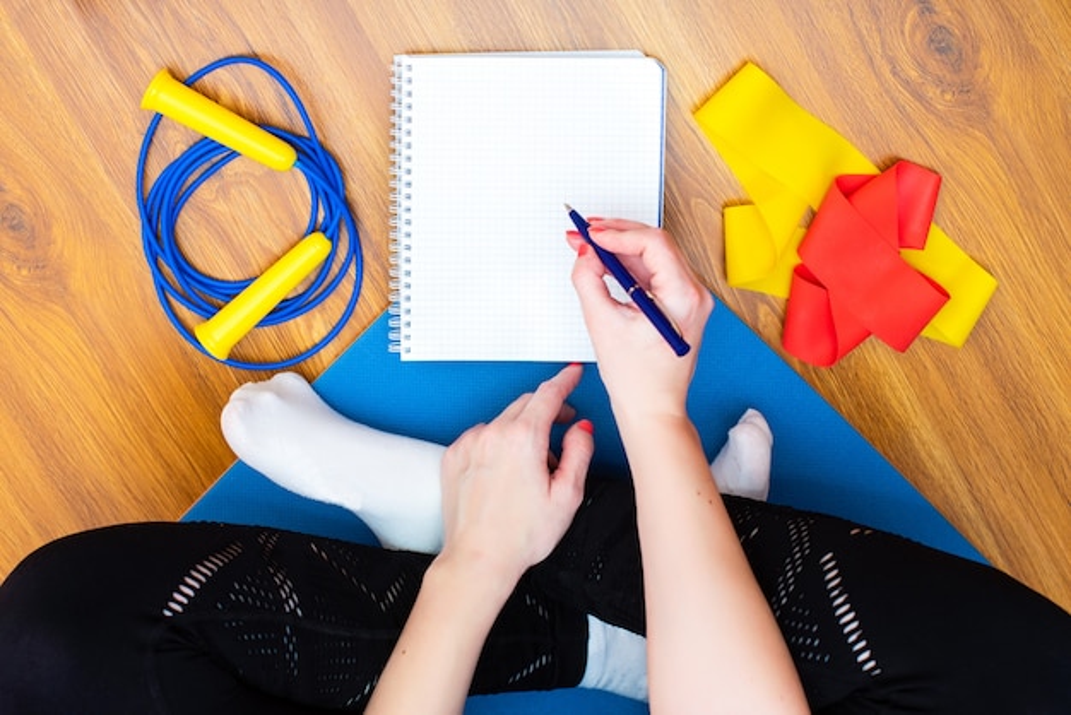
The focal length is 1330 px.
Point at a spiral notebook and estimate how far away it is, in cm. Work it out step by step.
Pixel: (510, 192)
Endpoints: (431, 360), (579, 55)
Apparent size = √((579 − 431)² + (360 − 55)²) = 339 px
Actual size ≈ 23.1 cm
Distance = focal length × actual size / apparent size = 1330 × 23.1 / 339 = 90.6 cm
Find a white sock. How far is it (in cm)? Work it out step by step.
Pixel: (339, 460)
Endpoints: (231, 399), (442, 519)
Apparent size = √((442 − 231)² + (519 − 399)²) = 243 px
Actual size ≈ 16.5 cm
Distance = focal length × actual size / apparent size = 1330 × 16.5 / 243 = 90.3 cm
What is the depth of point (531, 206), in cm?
91.0
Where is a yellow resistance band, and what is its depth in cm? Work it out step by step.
Pixel: (798, 190)
Endpoints: (698, 112), (972, 327)
Apparent size = √((972 − 698)² + (327 − 112)²) = 348 px
Actual size ≈ 23.9 cm
Distance = focal length × actual size / apparent size = 1330 × 23.9 / 348 = 91.3 cm
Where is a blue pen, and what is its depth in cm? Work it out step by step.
Pixel: (633, 288)
Endpoints: (565, 206), (686, 353)
Apparent size = √((686 − 565)² + (353 − 206)²) = 190 px
Actual size ≈ 11.1 cm
Distance = focal length × actual size / apparent size = 1330 × 11.1 / 190 = 77.7 cm
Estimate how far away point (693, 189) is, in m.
0.924
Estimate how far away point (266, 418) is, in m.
0.906
